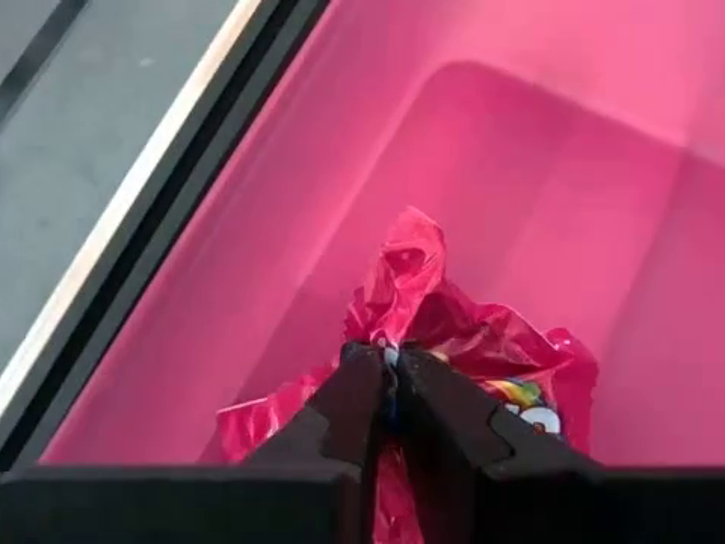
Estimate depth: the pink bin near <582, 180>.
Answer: 0.167 meters
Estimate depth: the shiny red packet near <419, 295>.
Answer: 0.114 meters
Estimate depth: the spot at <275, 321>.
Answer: 0.164 meters
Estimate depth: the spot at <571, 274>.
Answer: 0.161 meters
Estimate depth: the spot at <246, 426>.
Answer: 0.154 meters
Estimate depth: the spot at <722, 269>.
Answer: 0.157 meters
